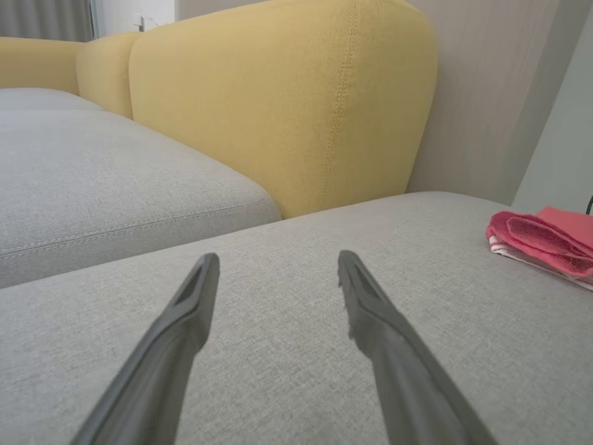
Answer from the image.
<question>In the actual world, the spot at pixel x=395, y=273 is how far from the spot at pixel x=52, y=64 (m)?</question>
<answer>Around 2.684 metres</answer>
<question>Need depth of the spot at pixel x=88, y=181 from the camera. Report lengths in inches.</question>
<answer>Around 16.3 inches</answer>
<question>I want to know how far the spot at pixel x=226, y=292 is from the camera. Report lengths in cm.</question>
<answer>Around 20.0 centimetres</answer>
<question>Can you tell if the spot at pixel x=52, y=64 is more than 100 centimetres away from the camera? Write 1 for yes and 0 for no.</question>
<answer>1</answer>
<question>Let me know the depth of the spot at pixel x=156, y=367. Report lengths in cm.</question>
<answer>Around 6.1 centimetres</answer>
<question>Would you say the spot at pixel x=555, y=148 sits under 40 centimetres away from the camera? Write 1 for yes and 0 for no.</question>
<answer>0</answer>
